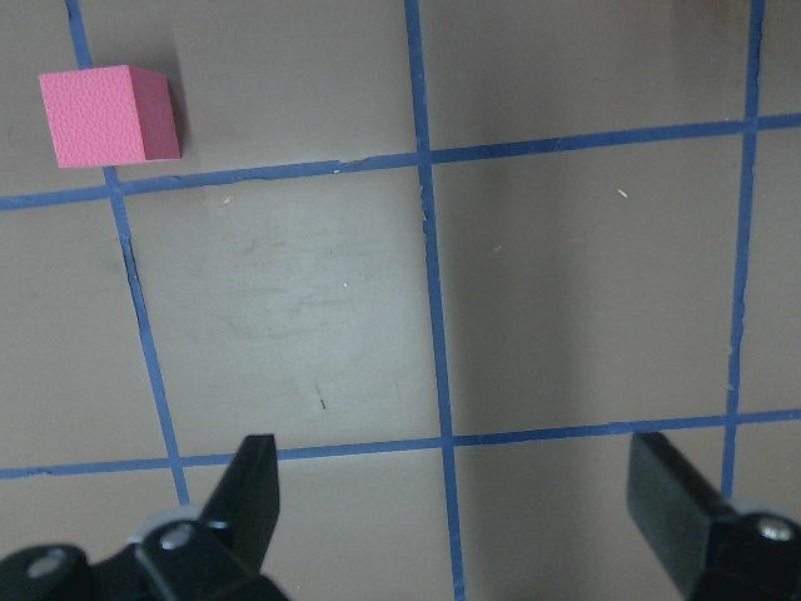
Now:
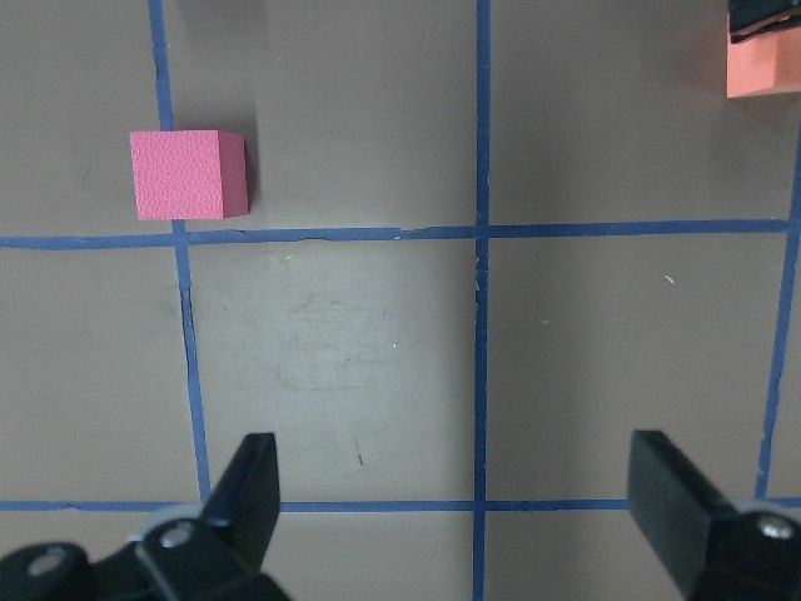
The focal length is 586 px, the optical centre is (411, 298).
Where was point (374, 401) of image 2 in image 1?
[331, 343]
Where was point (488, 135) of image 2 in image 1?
[421, 54]
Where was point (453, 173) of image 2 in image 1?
[388, 97]
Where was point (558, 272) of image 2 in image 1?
[507, 194]
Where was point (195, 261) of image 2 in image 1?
[133, 212]
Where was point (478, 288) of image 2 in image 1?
[425, 218]
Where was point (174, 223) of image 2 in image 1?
[106, 173]
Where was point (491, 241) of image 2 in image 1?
[434, 167]
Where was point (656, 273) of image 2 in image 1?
[608, 188]
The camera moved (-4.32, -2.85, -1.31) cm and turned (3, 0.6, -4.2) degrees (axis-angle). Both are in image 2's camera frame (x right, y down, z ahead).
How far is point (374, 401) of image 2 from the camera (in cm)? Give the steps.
Same point in image 1: (331, 343)
Lens distortion: small
Without the rotation = (331, 343) rotated by (-3, -0.6, 4.2) degrees = (320, 368)
Shift in x = 320 - 374 = -54 px
Pixels from centre = 320 - 411 = -91 px
Depth = (focal length * move right - pixels from centre * move ahead) / shift = (586 * (-4.32) - (-91) * (-1.31)) / (-54) = (-2531.52 - 119.21) / (-54) = -2650.73 / (-54) = 49.1 cm
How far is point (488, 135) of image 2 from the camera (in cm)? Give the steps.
Same point in image 1: (421, 54)
Lens distortion: small
Without the rotation = (421, 54) rotated by (-3, -0.6, 4.2) degrees = (431, 90)
Shift in x = 431 - 488 = -57 px
Pixels from centre = 431 - 411 = 20 px
Depth = (focal length * move right - pixels from centre * move ahead) / shift = (586 * (-4.32) - 20 * (-1.31)) / (-57) = (-2531.52 - (-26.2)) / (-57) = -2505.32 / (-57) = 44.0 cm
